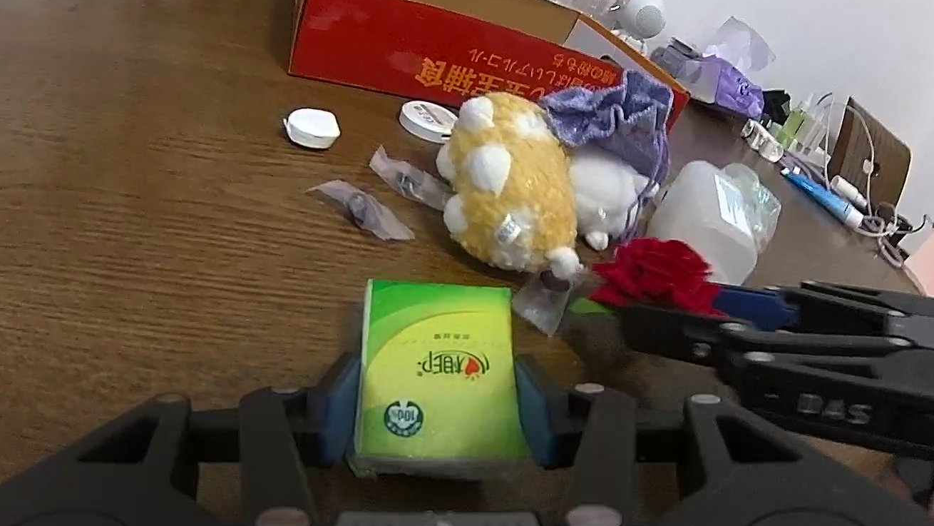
A gripper closing on the yellow plush toy near [509, 213] needs an opening of about 0.053 m.
From the camera's viewpoint, the farther of the red rose near [652, 270] and the small white cap near [315, 129] is the small white cap.
